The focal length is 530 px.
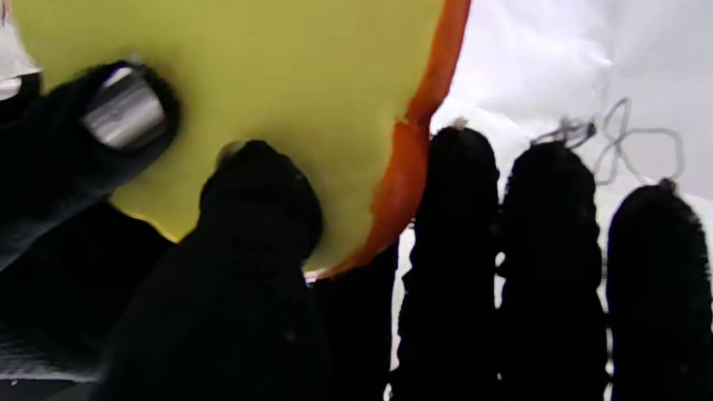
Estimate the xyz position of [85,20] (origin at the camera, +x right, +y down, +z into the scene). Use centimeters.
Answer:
(-5.7, -3.8, 12.5)

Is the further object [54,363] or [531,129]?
[531,129]

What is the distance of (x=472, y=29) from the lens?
75.1 centimetres

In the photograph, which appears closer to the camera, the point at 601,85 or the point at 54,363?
the point at 54,363

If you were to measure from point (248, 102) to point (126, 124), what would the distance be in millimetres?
24

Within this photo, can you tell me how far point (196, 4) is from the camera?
11.5 cm

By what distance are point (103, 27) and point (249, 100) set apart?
0.036 m

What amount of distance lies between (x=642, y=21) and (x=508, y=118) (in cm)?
22.6

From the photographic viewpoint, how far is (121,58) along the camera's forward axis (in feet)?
0.409

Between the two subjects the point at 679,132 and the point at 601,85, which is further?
the point at 601,85

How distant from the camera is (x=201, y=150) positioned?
0.406 feet

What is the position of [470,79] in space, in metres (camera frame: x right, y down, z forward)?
(0.174, -0.182, 0.791)

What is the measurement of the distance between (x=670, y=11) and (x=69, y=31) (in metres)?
0.720

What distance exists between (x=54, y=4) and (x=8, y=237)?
0.051 meters

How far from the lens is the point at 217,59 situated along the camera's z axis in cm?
11.6

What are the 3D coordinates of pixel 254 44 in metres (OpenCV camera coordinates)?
(-0.020, -0.032, 0.113)

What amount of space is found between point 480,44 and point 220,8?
0.704m

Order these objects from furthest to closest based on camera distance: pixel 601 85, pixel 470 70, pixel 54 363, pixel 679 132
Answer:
pixel 470 70
pixel 601 85
pixel 679 132
pixel 54 363

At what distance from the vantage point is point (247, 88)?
4.57 inches

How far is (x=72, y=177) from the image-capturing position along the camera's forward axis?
117 mm

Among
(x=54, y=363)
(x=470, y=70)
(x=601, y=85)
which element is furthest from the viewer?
(x=470, y=70)

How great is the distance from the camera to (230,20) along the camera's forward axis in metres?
0.113

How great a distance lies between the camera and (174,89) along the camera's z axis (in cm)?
12.2
